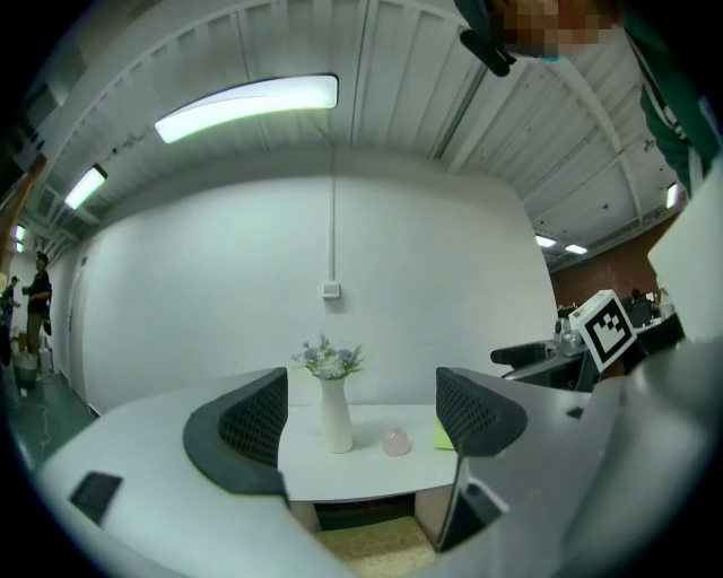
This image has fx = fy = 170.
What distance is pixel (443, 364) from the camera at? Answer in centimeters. 85.1 centimeters.
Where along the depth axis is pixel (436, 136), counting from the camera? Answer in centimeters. Depth: 113.7 centimeters.
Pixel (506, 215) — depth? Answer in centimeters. It's 130.4 centimeters away.
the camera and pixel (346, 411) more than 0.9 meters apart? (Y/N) N.
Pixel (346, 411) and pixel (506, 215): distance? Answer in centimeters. Just about 196.4 centimeters.
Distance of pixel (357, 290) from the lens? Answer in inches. The depth is 35.5 inches.
